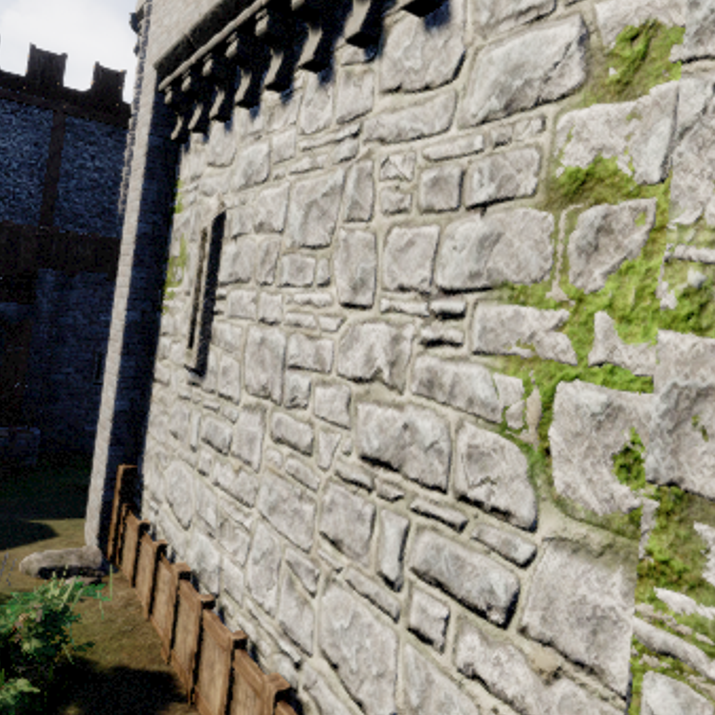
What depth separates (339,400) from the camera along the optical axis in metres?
6.32

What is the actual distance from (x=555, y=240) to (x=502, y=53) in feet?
5.08

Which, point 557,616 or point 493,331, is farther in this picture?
point 493,331

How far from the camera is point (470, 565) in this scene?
4.62 meters

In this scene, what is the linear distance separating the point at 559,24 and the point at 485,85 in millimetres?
747

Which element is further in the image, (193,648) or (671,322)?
(193,648)

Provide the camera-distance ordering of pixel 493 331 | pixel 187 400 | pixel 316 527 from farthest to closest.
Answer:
1. pixel 187 400
2. pixel 316 527
3. pixel 493 331

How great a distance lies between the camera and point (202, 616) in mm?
8299

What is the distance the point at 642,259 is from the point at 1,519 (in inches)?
520

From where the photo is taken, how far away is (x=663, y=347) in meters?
3.34

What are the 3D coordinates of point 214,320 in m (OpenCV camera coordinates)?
(-1.87, -0.55, 9.45)

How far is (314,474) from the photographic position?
6648 mm

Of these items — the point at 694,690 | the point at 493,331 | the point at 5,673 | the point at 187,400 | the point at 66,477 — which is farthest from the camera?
the point at 66,477

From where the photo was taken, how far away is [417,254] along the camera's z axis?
5365 millimetres

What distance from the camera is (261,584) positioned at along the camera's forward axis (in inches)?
295

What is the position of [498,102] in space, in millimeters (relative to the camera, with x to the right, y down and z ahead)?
(1019, -1834, 4599)

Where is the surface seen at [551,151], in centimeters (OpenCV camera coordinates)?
(126, -134, 413)

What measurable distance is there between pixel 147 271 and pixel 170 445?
3.12 m

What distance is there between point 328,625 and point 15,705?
3.82 metres

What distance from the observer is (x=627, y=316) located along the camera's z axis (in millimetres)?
3578

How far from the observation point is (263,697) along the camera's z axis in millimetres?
6685

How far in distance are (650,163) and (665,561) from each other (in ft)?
6.80
